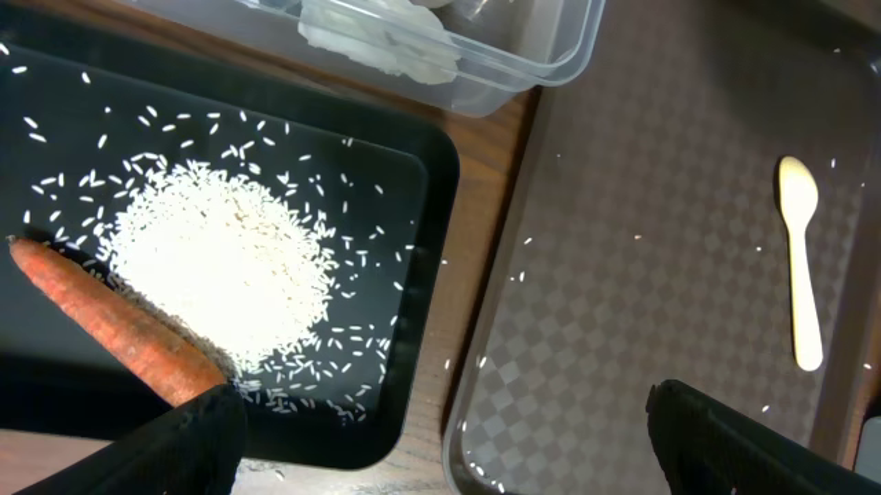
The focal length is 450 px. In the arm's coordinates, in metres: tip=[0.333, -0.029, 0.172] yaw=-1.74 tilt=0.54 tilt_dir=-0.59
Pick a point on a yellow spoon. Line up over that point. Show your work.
Yellow spoon: pixel (800, 197)
Going straight down, the gripper lands at: (372, 312)
Error right in the image ≈ 0.318 m
Error up in the image ≈ 0.082 m
Image right, in the arm's axes = (cos(yaw), sin(yaw)) = (cos(-1.74), sin(-1.74)) = (-0.168, -0.986)
Image up, in the arm's axes = (-sin(yaw), cos(yaw)) = (0.986, -0.168)
Move = error right × image right + error up × image up = 0.318 × (-0.168, -0.986) + 0.082 × (0.986, -0.168) = (0.027, -0.327) m
Target = tip + move = (0.333, -0.029) + (0.027, -0.327) = (0.360, -0.356) m
Length of the move = √(0.027² + (-0.327)²) = 0.328 m
Lined up before the move (within 0.02 m)? 0.328 ≥ 0.02, so no
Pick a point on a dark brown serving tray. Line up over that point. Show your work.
Dark brown serving tray: pixel (647, 301)
Going straight down, the gripper lands at: (372, 312)
Error right in the image ≈ 0.188 m
Error up in the image ≈ 0.004 m
Image right, in the arm's axes = (cos(yaw), sin(yaw)) = (cos(-1.74), sin(-1.74)) = (-0.168, -0.986)
Image up, in the arm's axes = (-sin(yaw), cos(yaw)) = (0.986, -0.168)
Move = error right × image right + error up × image up = 0.188 × (-0.168, -0.986) + 0.004 × (0.986, -0.168) = (-0.028, -0.186) m
Target = tip + move = (0.333, -0.029) + (-0.028, -0.186) = (0.305, -0.215) m
Length of the move = √((-0.028)² + (-0.186)²) = 0.188 m
Lined up before the move (within 0.02 m)? 0.188 ≥ 0.02, so no
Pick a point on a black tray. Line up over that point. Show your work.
Black tray: pixel (75, 396)
Going straight down, the gripper lands at: (372, 312)
Error right in the image ≈ -0.155 m
Error up in the image ≈ -0.042 m
Image right, in the arm's axes = (cos(yaw), sin(yaw)) = (cos(-1.74), sin(-1.74)) = (-0.168, -0.986)
Image up, in the arm's axes = (-sin(yaw), cos(yaw)) = (0.986, -0.168)
Move = error right × image right + error up × image up = -0.155 × (-0.168, -0.986) + (-0.042) × (0.986, -0.168) = (-0.015, 0.160) m
Target = tip + move = (0.333, -0.029) + (-0.015, 0.160) = (0.318, 0.131) m
Length of the move = √((-0.015)² + 0.160²) = 0.161 m
Lined up before the move (within 0.02 m)? 0.161 ≥ 0.02, so no
